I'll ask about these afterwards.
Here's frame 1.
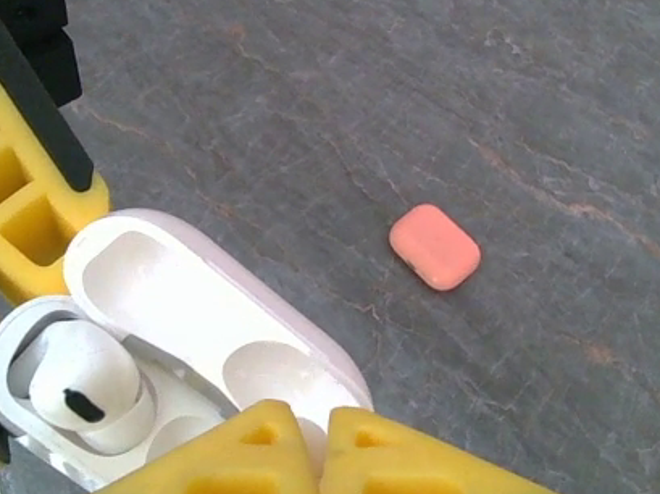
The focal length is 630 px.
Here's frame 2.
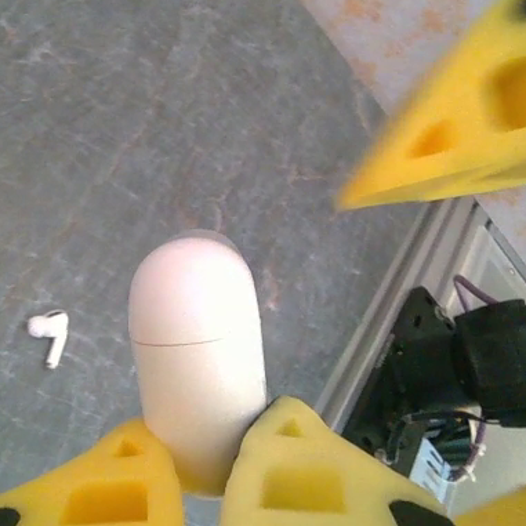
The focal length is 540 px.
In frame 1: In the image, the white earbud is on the left.
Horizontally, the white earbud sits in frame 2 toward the left.
